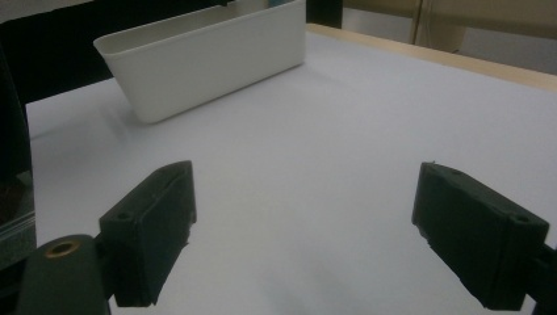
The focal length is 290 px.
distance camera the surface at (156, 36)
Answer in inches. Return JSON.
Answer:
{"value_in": 16.0}
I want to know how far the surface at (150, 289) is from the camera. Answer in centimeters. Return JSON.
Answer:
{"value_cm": 6.5}
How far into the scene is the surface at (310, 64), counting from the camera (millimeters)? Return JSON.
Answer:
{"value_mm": 447}
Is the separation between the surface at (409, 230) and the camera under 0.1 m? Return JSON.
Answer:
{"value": false}
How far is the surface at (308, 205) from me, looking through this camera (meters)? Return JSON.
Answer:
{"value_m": 0.236}
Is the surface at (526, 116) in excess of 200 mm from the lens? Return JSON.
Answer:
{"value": true}
